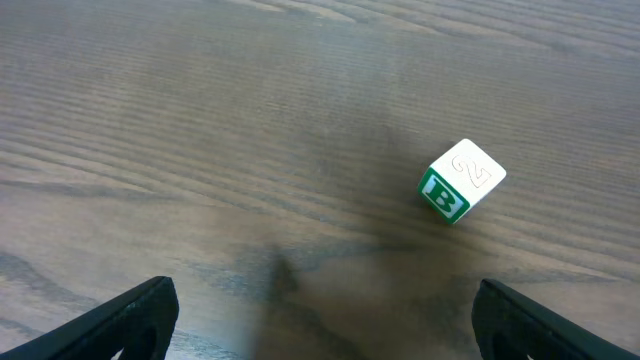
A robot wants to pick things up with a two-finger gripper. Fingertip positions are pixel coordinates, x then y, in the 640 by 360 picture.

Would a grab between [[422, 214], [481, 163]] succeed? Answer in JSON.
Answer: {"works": true}

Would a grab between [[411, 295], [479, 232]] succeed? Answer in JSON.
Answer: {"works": false, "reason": "slips"}

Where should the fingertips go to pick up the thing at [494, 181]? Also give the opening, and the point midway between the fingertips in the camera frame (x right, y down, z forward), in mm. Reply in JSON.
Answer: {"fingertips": [[412, 168], [488, 217]], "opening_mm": 51, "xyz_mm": [75, 7, 192]}

